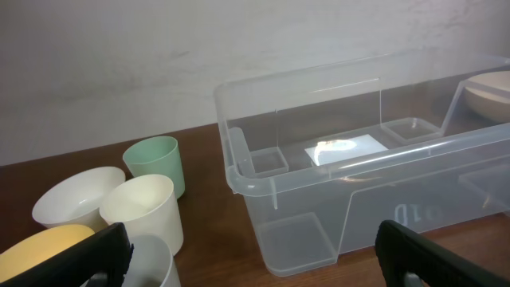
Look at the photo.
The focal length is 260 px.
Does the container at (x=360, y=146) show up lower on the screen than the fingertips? no
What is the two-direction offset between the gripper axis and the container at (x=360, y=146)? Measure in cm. right: 17.8 cm; down: 12.5 cm
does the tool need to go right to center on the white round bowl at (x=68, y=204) no
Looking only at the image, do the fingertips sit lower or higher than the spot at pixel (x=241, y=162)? lower
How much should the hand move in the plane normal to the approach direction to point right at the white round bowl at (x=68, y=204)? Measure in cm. left: 29.1 cm; down: 18.6 cm
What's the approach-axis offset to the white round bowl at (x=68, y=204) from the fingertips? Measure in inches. 9.6 in
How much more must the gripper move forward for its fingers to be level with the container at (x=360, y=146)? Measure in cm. 32.5 cm
